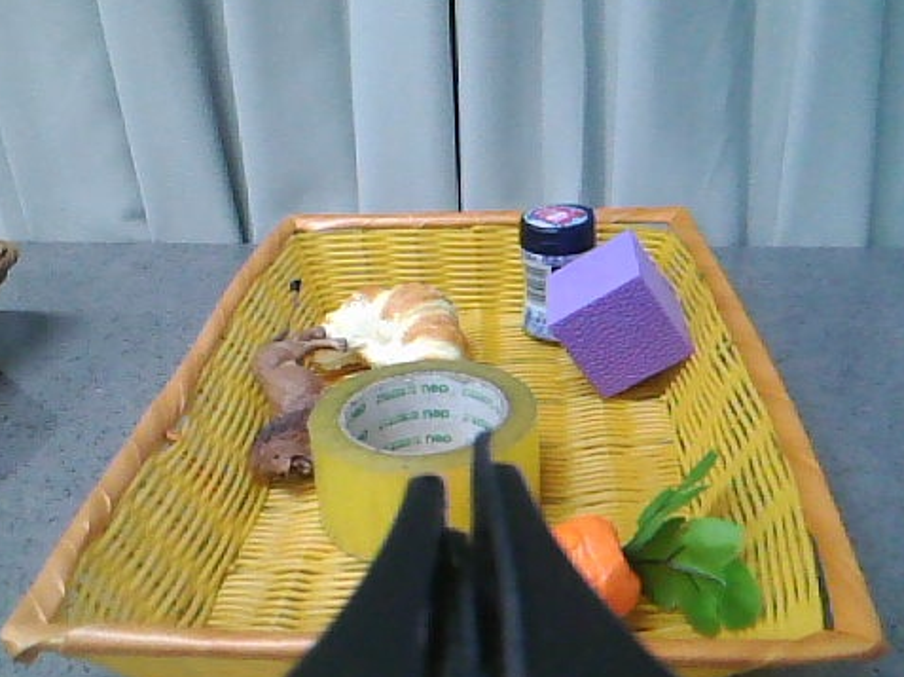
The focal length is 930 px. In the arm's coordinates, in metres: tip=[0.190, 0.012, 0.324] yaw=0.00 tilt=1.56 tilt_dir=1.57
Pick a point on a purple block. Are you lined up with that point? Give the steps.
Purple block: at (620, 315)
Spot straight below the gripper: below the image
Error right in the image ≈ 0.079 m
Error up in the image ≈ 0.375 m
Image right, in the arm's axes = (cos(yaw), sin(yaw)) = (cos(0.00), sin(0.00)) = (1.000, 0.000)
Image up, in the arm's axes = (-sin(yaw), cos(yaw)) = (0.000, 1.000)
Move = error right × image right + error up × image up = 0.079 × (1.000, 0.000) + 0.375 × (0.000, 1.000) = (0.079, 0.375) m
New position = tip + move = (0.190, 0.012) + (0.079, 0.375) = (0.269, 0.387) m
Length of the move = √(0.079² + 0.375²) = 0.383 m
Lined up (within 0.02 m)? 0.383 ≥ 0.02, so no
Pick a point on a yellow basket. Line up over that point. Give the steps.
Yellow basket: at (135, 482)
Spot straight below the gripper: below the image
Error right in the image ≈ -0.148 m
Error up in the image ≈ 0.242 m
Image right, in the arm's axes = (cos(yaw), sin(yaw)) = (cos(0.00), sin(0.00)) = (1.000, 0.000)
Image up, in the arm's axes = (-sin(yaw), cos(yaw)) = (0.000, 1.000)
Move = error right × image right + error up × image up = -0.148 × (1.000, 0.000) + 0.242 × (0.000, 1.000) = (-0.148, 0.242) m
New position = tip + move = (0.190, 0.012) + (-0.148, 0.242) = (0.042, 0.254) m
Length of the move = √((-0.148)² + 0.242²) = 0.284 m
Lined up already (within 0.02 m)? 0.284 ≥ 0.02, so no
